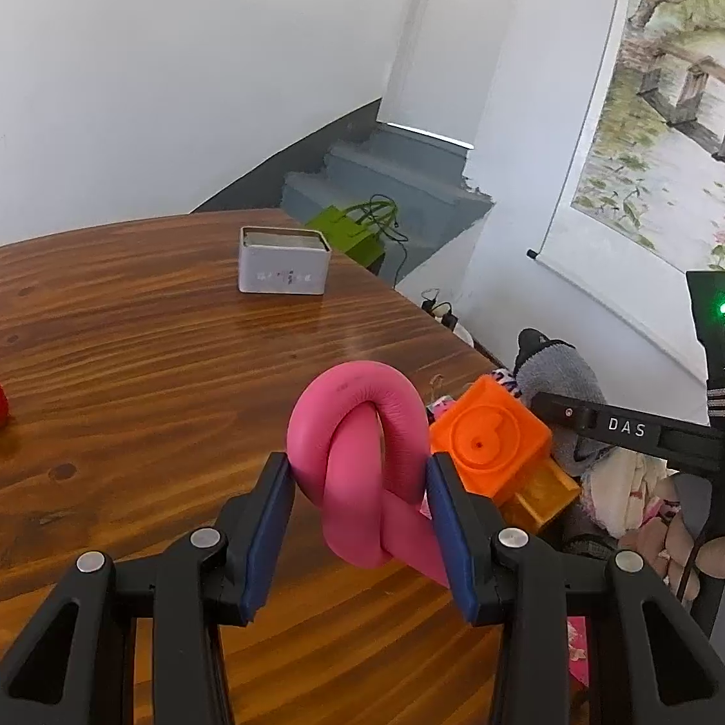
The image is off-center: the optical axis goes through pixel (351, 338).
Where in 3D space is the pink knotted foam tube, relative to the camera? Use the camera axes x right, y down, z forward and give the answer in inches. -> (-0.1, 1.0, 4.8)
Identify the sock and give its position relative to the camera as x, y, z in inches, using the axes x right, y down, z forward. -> (5.4, 0.3, 10.1)
